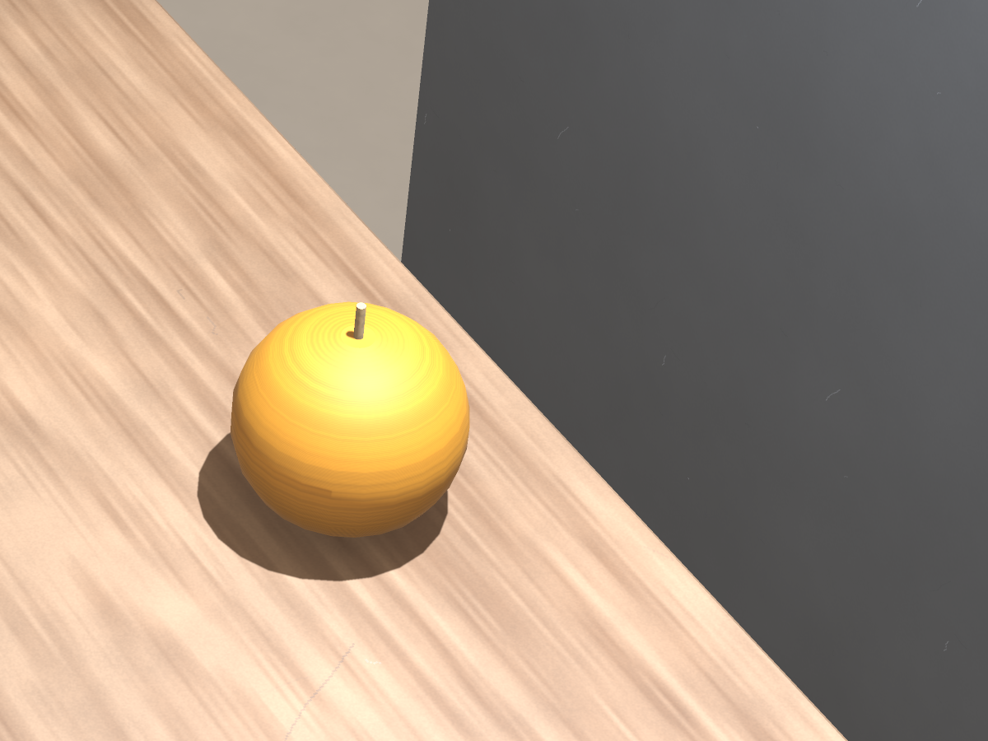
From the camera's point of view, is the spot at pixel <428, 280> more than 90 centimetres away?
yes

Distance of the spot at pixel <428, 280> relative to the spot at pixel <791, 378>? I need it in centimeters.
22.9

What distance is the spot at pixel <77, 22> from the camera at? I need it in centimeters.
97.3

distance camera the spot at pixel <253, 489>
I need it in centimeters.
79.9

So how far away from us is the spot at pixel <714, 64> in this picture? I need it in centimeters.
99.7

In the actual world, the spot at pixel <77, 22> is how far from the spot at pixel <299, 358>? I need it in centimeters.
23.1

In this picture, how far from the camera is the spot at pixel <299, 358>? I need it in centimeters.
78.3

